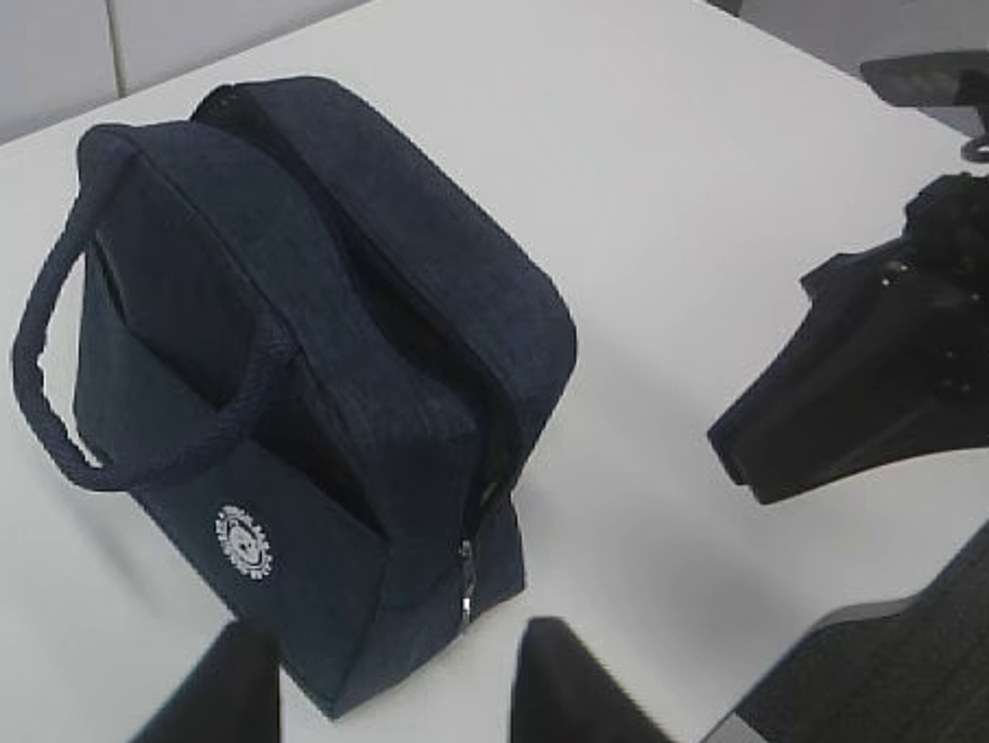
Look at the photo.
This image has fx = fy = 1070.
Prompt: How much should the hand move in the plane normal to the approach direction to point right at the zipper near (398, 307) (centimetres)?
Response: Go 0.4 centimetres right and 3.0 centimetres down.

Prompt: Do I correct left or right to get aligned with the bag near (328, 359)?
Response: The answer is left.

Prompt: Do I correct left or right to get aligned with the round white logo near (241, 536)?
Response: The answer is left.

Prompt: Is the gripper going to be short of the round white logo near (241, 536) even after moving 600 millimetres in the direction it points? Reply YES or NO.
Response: NO

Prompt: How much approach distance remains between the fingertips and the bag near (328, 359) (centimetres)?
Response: 23.8 centimetres more.

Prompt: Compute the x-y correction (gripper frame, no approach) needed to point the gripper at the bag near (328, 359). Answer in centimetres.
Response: It's 2.0 centimetres left and 3.9 centimetres down in the gripper's frame.

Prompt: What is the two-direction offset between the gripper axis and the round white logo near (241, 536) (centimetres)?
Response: You'd move 6.0 centimetres left and 13.4 centimetres down.

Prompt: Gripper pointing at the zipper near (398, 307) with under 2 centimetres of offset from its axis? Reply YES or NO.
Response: NO

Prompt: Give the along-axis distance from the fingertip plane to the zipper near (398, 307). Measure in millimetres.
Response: Approximately 273 millimetres.

